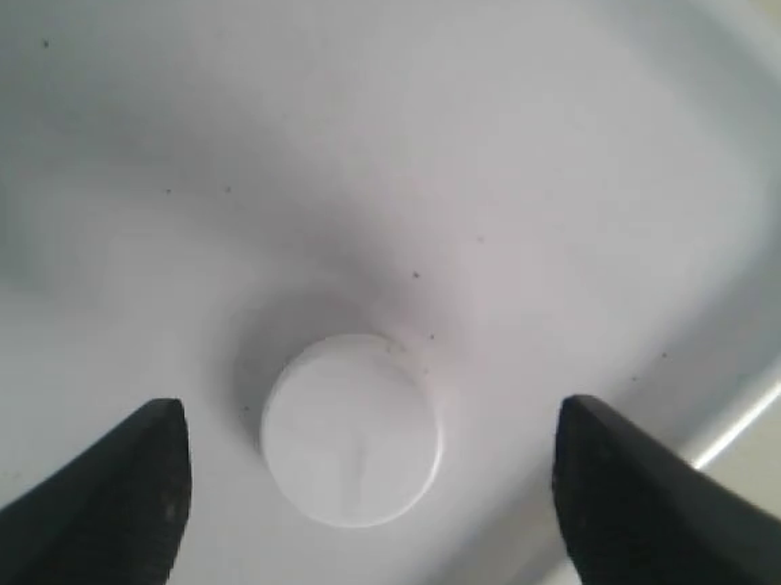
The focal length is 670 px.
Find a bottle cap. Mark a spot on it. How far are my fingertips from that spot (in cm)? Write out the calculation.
Where the fingertips would meet: at (375, 447), depth ≈ 12.0 cm
Bottle cap: at (353, 428), depth ≈ 15.5 cm
Forward = object depth - fingertip depth = 15.5 - 12.0 = 3.5 cm
Right of the fingertips ≈ -0.5 cm
Down from the fingertips ≈ 0.5 cm
Straight-line distance = √(forward² + right² + down²) = √(3.5² + (-0.5)² + 0.5²) = 3.6 cm
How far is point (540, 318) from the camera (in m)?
0.151
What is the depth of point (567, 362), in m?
0.152
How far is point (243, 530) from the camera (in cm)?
16.0
